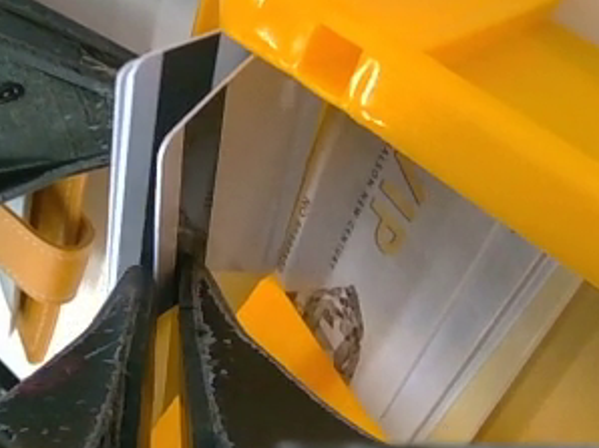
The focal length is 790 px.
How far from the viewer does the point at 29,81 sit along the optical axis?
0.483ft

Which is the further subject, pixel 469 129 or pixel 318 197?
pixel 318 197

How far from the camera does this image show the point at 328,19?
0.312ft

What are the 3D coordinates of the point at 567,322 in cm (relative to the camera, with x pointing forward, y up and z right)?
(17.0, -2.0, 5.4)

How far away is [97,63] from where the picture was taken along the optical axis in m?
0.15

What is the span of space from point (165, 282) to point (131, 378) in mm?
42

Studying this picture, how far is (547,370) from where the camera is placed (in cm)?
17.7

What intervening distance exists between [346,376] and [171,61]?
10.8 centimetres

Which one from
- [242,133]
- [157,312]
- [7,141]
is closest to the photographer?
[157,312]

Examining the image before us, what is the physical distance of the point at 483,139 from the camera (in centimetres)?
8.9

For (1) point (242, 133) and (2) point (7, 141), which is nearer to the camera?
(1) point (242, 133)

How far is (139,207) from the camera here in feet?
0.41

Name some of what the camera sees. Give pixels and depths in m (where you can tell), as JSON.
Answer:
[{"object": "rack", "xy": [511, 89]}, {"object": "white card marked VIP", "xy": [409, 270], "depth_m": 0.179}]

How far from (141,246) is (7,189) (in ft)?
0.16

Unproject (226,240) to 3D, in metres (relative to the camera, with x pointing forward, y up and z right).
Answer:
(0.148, -0.003, -0.014)

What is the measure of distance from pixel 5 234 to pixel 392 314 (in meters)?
0.11

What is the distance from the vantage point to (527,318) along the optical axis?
6.87 inches

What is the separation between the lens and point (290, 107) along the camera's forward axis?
149mm
